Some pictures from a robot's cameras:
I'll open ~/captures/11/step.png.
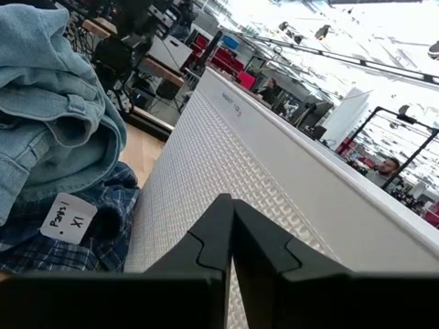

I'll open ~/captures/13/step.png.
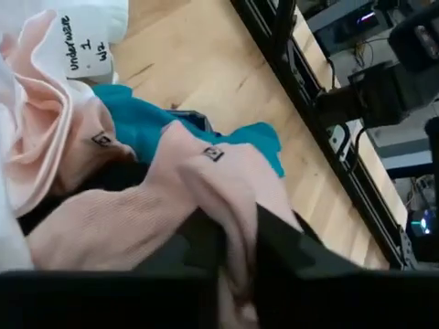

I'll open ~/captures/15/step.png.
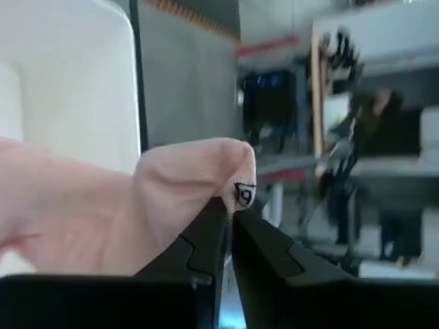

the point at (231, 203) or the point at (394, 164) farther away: The point at (394, 164)
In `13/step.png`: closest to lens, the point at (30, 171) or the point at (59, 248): The point at (59, 248)
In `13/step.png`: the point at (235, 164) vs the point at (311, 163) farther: The point at (311, 163)
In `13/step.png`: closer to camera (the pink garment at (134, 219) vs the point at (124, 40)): The pink garment at (134, 219)
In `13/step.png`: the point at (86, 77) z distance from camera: 225 millimetres
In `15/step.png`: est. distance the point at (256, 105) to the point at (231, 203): 2837 millimetres
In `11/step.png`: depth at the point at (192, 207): 201 millimetres
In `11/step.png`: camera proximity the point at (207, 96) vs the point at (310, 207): The point at (310, 207)
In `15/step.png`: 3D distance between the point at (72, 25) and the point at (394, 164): 3307 millimetres
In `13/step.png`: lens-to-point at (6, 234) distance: 91 millimetres
